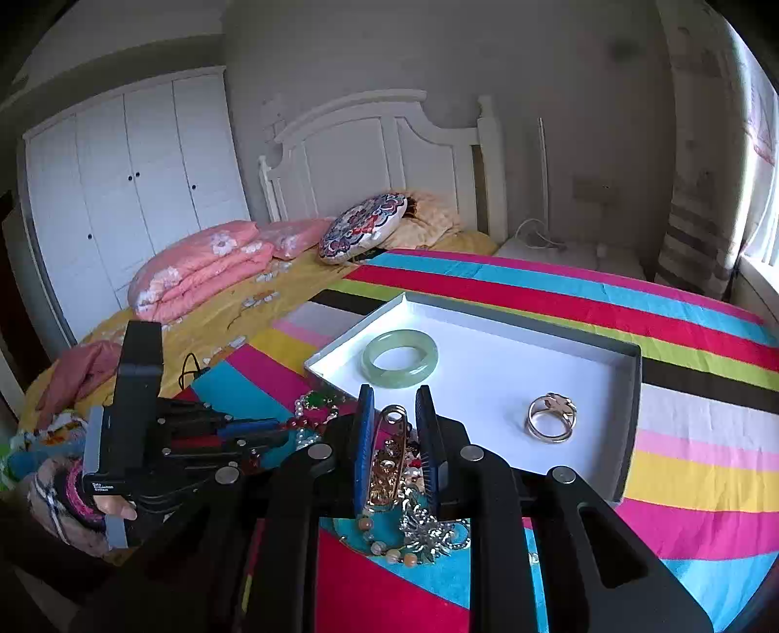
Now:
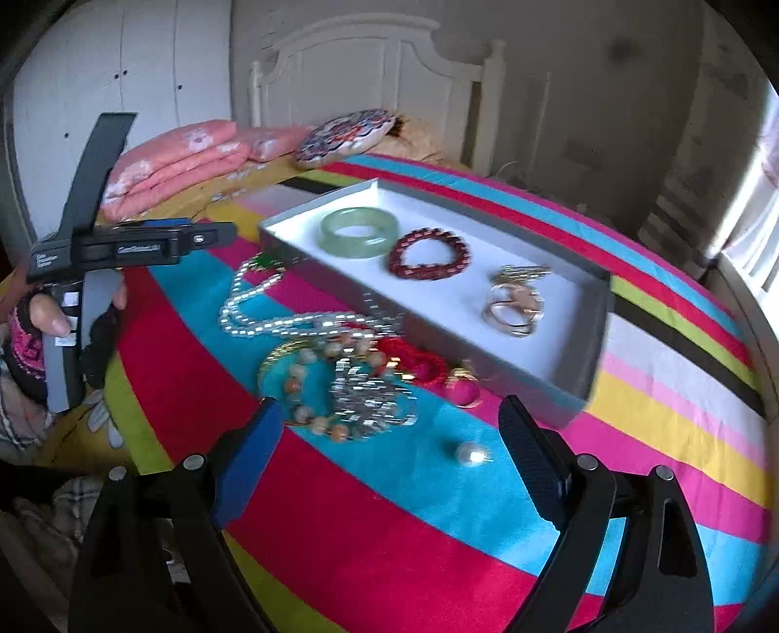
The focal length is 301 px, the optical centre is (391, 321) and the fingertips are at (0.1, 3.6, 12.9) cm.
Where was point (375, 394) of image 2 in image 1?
[437, 526]
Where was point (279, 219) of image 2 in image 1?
[322, 355]
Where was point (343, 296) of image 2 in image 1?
[397, 433]
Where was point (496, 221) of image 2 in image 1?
[524, 318]
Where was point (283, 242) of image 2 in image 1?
[331, 384]
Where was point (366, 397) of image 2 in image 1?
[430, 529]
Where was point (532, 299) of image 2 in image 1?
[568, 406]
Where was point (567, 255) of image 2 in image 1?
[597, 340]
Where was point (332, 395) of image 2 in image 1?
[401, 531]
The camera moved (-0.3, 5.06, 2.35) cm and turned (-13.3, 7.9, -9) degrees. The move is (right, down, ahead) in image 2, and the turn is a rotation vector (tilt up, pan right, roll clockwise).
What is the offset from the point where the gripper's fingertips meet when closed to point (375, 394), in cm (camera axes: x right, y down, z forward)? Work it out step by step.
Same point in image 1: (437, 526)
Lens distortion: too large to triangulate
Estimated depth ~ 15.6 cm
Right of the camera = (x - centre x) * depth / focal length = (375 - 391) * 15.6 / 301 = -0.8 cm
Down from the camera = (y - centre y) * depth / focal length = (394 - 321) * 15.6 / 301 = 3.8 cm
From the fingertips = (right, down, depth) - fingertips = (-0.8, 3.8, 15.6) - (0.1, 3.6, 12.9) = (-0.9, 0.2, 2.7) cm
Between the fingers? no
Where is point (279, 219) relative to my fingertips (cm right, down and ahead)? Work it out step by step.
Same point in image 1: (322, 355)
Lens distortion: too large to triangulate
Estimated depth ~ 26.4 cm
Right of the camera ~ -10.8 cm
Down from the camera ~ -9.8 cm
From the fingertips = (right, down, depth) - fingertips = (-10.8, -9.8, 26.4) - (0.1, 3.6, 12.9) = (-10.9, -13.4, 13.5) cm
Between the fingers? no
